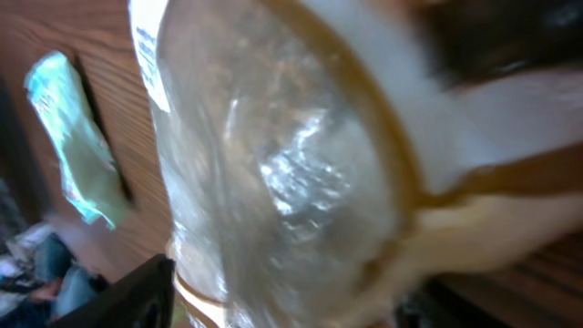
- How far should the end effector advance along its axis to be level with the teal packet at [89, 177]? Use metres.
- Still 0.114 metres.
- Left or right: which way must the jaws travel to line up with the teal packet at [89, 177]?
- That's left.
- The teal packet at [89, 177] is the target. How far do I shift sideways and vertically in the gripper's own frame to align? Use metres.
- Move the gripper 0.144 metres left and 0.026 metres down.
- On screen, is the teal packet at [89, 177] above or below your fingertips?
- In the frame, the teal packet at [89, 177] is above the fingertips.
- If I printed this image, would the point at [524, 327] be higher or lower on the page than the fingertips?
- The point at [524, 327] is lower in the image.
